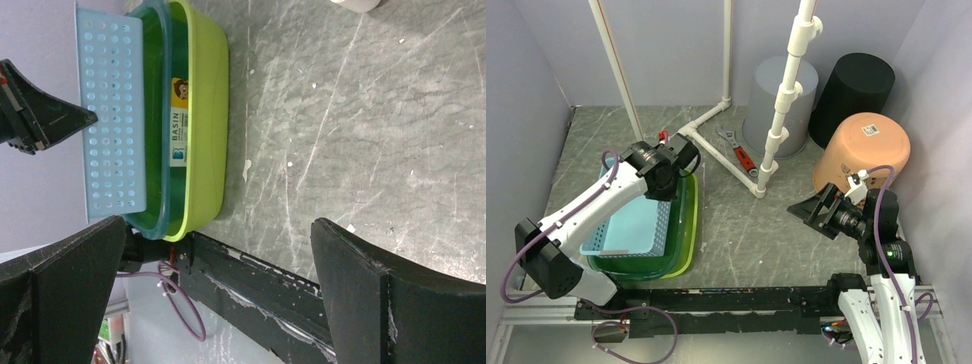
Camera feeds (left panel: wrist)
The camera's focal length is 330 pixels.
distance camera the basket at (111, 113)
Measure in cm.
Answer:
Roughly 43.0 centimetres.
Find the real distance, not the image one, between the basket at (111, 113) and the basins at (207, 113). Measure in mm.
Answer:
Looks like 126 millimetres.
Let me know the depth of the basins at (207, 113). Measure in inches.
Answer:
17.7 inches from the camera.
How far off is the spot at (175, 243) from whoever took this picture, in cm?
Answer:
The camera is 63.3 centimetres from the spot at (175, 243).
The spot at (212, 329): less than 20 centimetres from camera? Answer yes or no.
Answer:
No
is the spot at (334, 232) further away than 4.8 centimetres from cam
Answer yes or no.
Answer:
Yes
